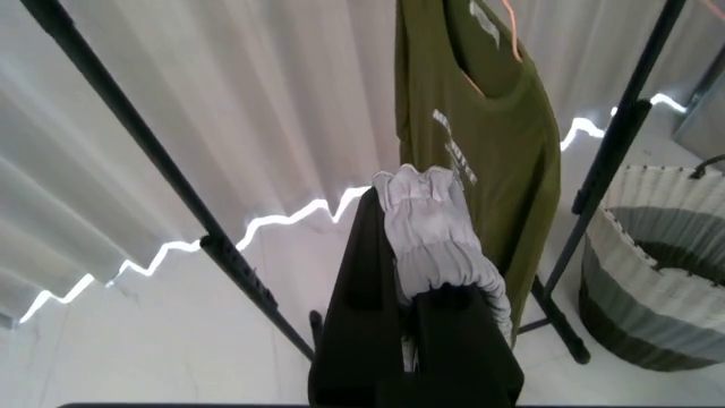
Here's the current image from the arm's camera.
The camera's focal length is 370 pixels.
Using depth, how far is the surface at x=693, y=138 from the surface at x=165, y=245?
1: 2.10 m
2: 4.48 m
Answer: 1
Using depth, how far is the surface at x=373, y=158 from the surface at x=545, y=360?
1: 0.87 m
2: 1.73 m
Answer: 1
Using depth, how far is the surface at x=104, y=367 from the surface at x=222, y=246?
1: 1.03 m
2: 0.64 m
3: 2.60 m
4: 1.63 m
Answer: 1
